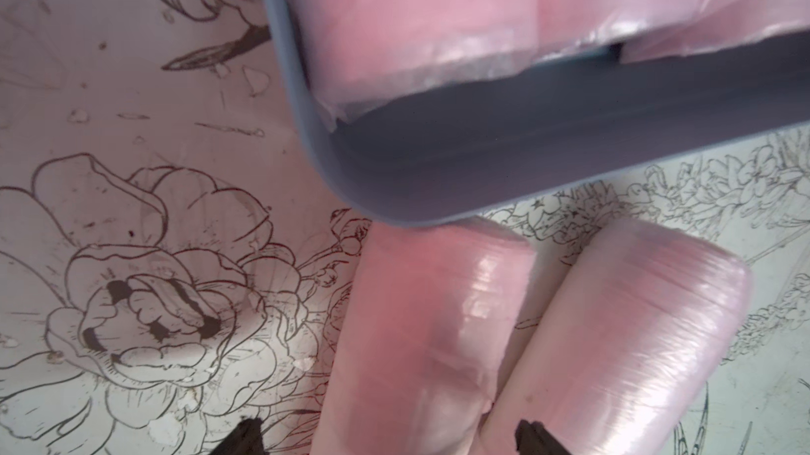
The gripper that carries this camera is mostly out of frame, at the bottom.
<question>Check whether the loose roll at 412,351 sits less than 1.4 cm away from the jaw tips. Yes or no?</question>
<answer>No</answer>
